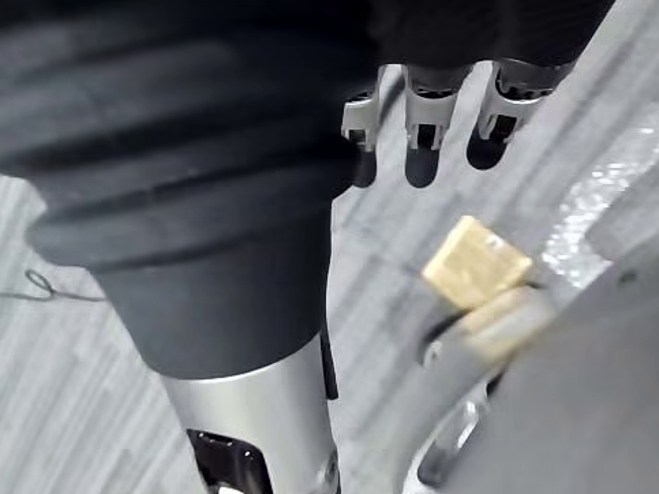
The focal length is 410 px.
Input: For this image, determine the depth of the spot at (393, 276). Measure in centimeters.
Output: roughly 60.3 cm
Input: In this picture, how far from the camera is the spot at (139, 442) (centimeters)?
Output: roughly 81.7 cm
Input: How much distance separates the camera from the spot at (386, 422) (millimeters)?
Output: roughly 602 mm
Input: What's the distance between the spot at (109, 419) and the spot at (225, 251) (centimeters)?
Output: roughly 97.9 cm
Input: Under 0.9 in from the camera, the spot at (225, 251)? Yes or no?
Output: no
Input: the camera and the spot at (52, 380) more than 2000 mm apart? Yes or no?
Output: no
